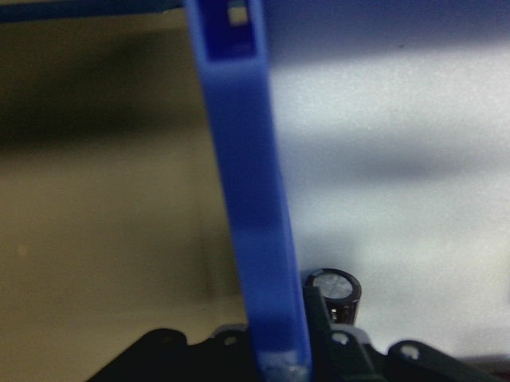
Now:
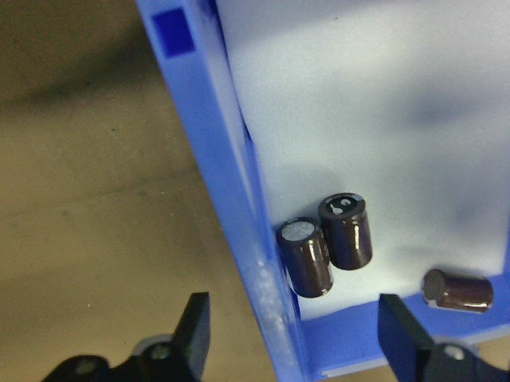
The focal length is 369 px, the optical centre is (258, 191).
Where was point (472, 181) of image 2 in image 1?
out of view
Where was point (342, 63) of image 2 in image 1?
out of view
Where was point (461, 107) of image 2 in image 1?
out of view
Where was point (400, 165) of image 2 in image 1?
out of view
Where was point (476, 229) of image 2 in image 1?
out of view
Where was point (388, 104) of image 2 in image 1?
out of view
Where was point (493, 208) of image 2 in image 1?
out of view
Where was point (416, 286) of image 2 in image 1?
out of view
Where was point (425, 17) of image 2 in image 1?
out of view
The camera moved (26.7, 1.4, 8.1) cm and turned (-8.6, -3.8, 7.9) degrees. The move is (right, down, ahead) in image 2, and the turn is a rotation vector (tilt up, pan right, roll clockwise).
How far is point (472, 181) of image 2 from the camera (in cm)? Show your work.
Same point in image 1: out of view, so can't triangulate
Depth ≈ 27.3 cm
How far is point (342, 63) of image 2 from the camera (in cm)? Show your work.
Same point in image 1: out of view, so can't triangulate
Depth ≈ 22.2 cm
